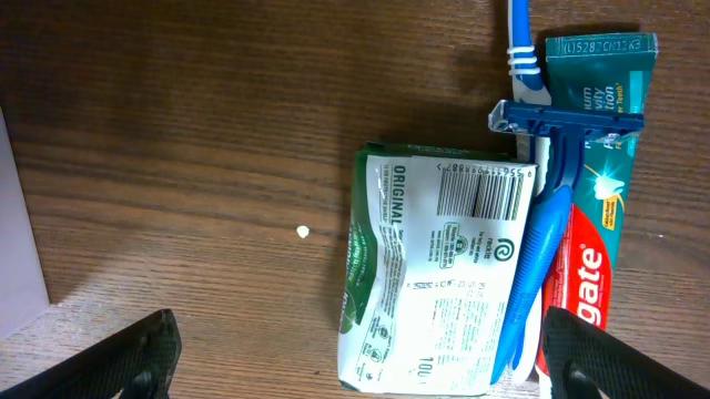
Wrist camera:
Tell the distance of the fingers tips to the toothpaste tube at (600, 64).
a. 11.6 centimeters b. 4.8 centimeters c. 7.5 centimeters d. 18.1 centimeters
a

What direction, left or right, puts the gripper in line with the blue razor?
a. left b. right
b

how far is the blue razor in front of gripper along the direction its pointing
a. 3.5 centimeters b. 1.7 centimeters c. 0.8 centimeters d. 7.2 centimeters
a

